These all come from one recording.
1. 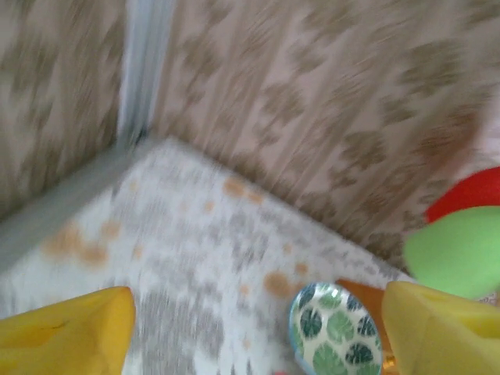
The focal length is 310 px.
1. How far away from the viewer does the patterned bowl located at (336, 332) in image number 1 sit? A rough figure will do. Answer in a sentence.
It's 394 millimeters away.
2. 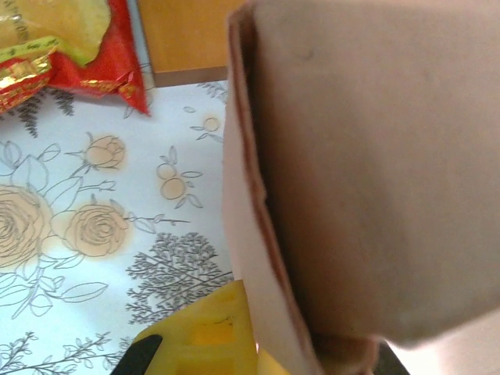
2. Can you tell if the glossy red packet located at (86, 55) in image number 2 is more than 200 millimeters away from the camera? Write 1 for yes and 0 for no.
0
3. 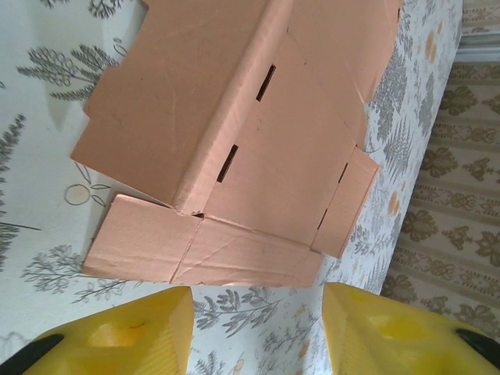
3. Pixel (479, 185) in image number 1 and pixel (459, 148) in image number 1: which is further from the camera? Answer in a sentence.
Pixel (459, 148) in image number 1 is more distant.
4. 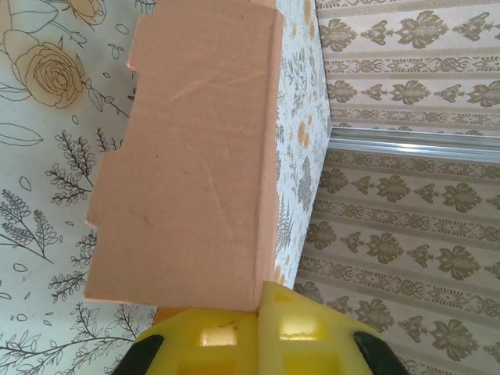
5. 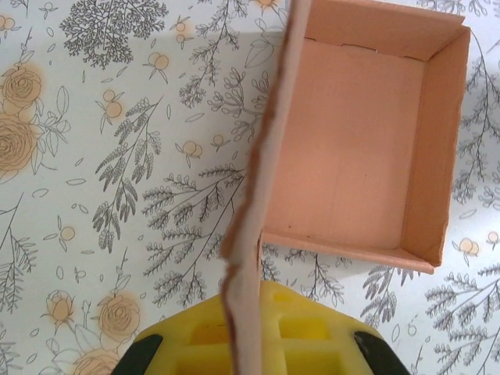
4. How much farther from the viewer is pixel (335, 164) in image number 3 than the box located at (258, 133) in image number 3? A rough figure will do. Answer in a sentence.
Pixel (335, 164) in image number 3 sits 90 millimeters further back.
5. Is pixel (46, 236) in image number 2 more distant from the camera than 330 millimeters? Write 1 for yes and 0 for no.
0
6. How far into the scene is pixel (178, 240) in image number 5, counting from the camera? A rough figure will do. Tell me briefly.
Somewhere near 203 millimeters.
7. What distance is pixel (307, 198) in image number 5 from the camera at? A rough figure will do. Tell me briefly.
206 millimeters.
